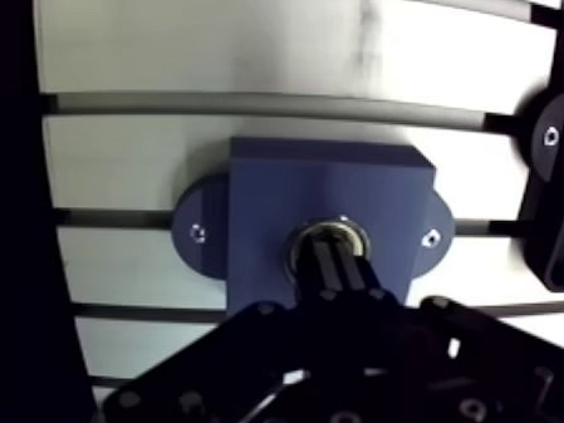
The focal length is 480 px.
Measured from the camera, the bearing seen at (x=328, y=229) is 17.5 centimeters away.
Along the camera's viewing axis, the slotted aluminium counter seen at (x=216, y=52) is 16.8 centimeters out.
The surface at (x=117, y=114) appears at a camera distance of 17.6 centimeters.
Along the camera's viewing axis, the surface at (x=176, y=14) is 16.0 centimeters out.
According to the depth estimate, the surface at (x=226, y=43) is 16.7 centimeters from the camera.
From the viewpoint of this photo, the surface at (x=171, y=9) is 15.9 centimeters away.
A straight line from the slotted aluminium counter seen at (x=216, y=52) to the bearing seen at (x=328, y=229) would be 7.6 centimeters long.
